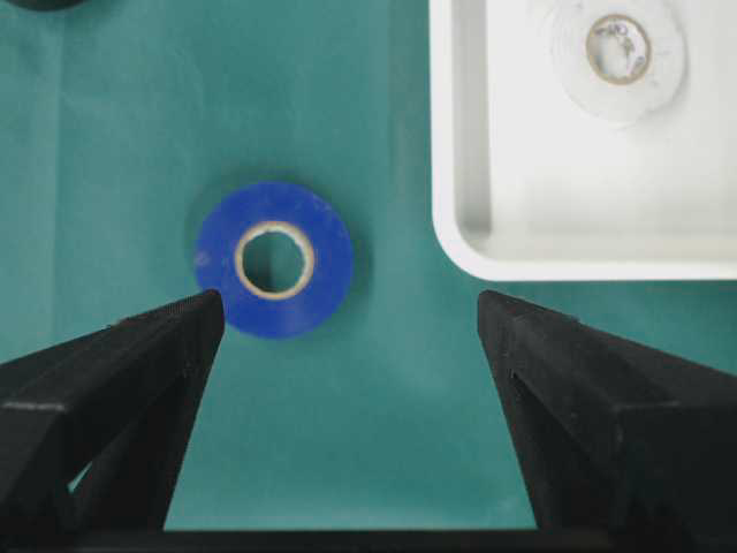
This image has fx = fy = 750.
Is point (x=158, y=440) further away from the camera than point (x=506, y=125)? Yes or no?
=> No
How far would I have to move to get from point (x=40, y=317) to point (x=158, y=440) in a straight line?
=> That's roughly 249 millimeters.
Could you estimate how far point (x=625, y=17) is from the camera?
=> Roughly 387 millimeters from the viewpoint.
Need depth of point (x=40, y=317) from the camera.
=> It's 346 millimeters away.
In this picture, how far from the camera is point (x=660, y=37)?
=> Point (x=660, y=37) sits about 390 millimeters away.
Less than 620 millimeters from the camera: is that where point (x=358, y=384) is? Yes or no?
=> Yes
